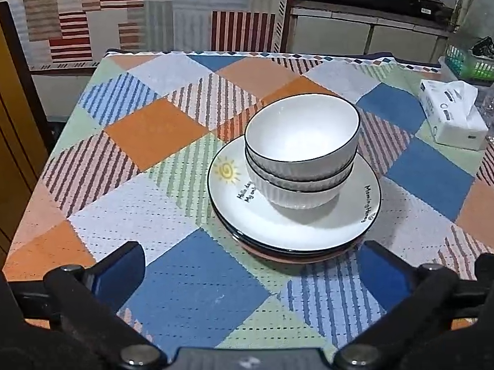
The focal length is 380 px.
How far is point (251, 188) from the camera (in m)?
0.459
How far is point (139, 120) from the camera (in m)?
0.583
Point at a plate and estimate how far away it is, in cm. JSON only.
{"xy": [331, 225], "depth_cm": 42.5}
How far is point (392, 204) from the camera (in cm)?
48.5
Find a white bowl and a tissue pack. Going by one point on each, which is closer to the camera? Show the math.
White bowl: at (302, 137), depth ≈ 39.5 cm
Tissue pack: at (448, 103), depth ≈ 58.4 cm
Comparison: 39.5 < 58.4
Answer: white bowl
